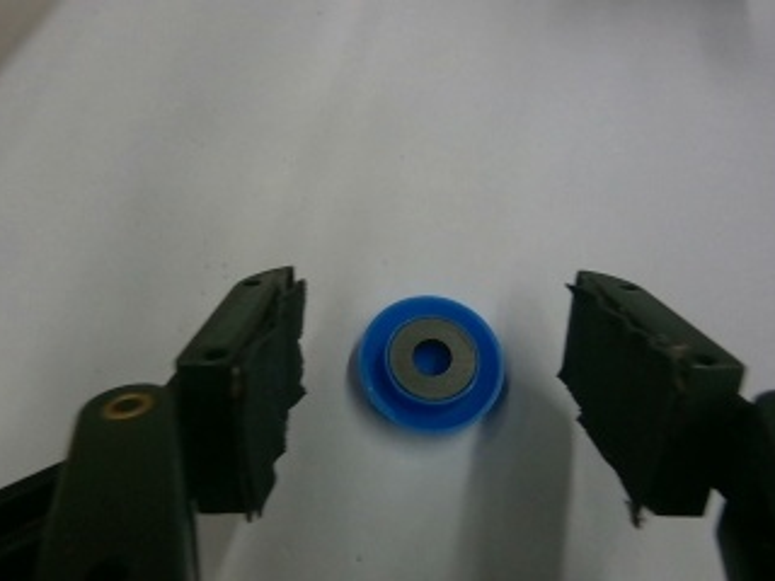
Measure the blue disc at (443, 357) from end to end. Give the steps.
Real size ~ 2.8 cm
Edges: (367, 396), (490, 334)
Size in pixels = sqrt((490 - 367)**2 + (396 - 334)**2) = 138 px
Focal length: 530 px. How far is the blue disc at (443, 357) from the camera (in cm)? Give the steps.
Distance = focal length * real size / size in pixels = 530 * 2.8 / 138 = 10.8 cm
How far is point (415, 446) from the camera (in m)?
0.10
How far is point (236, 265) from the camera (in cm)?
12.3
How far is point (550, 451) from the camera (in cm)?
10.6
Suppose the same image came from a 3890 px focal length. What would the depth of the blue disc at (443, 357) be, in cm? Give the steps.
Distance = focal length * real size / size in pixels = 3890 * 2.8 / 138 = 78.9 cm
